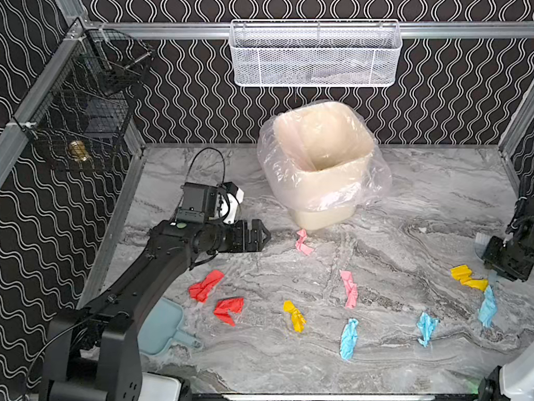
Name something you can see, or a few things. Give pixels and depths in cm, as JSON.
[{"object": "pink paper scrap", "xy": [350, 288], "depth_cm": 92.4}, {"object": "pink paper scrap near bin", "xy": [302, 245], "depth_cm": 98.7}, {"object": "black wire side basket", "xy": [104, 78], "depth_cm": 95.4}, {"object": "clear plastic bin liner", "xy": [315, 158], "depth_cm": 106.6}, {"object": "cream plastic waste bin", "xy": [326, 151], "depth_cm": 107.3}]
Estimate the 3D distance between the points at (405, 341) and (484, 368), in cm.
16.8
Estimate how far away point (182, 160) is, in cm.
119.7
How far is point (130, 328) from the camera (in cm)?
43.6
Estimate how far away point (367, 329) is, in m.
0.88
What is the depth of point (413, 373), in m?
0.82
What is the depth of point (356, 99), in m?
1.14
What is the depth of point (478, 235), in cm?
102.0
